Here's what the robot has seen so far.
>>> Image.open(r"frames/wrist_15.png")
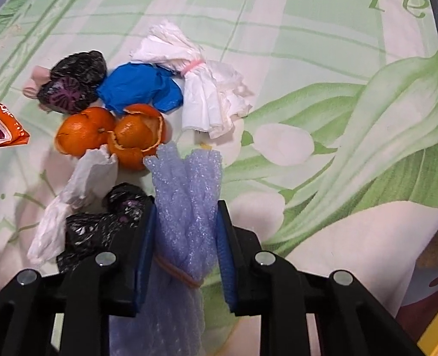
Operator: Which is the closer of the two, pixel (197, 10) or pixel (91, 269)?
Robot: Pixel (91, 269).
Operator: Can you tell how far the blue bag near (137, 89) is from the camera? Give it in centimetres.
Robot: 23.7 centimeters.
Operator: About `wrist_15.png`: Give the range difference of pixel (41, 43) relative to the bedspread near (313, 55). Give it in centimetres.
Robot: 12.7 centimeters.
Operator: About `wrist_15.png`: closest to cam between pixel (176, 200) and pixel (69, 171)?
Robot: Pixel (176, 200).
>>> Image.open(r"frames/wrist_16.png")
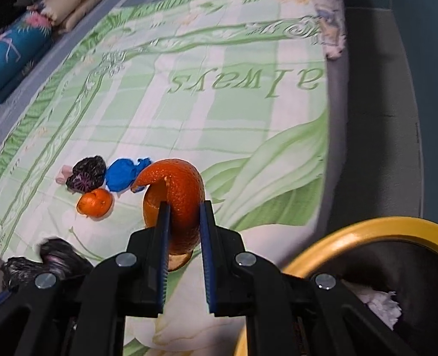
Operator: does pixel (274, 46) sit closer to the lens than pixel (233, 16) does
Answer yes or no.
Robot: Yes.
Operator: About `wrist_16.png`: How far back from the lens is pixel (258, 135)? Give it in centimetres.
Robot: 41.7 centimeters.
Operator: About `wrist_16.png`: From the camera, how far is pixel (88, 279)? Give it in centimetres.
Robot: 7.0 centimeters.
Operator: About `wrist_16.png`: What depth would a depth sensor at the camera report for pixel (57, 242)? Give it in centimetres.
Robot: 19.5 centimeters.
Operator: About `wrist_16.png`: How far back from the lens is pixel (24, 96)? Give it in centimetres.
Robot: 103.6 centimeters.
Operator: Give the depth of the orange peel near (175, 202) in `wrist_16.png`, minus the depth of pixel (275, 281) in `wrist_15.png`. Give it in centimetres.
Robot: 4.7 centimeters.
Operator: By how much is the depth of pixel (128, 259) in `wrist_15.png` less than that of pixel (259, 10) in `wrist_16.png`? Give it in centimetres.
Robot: 51.6 centimeters.
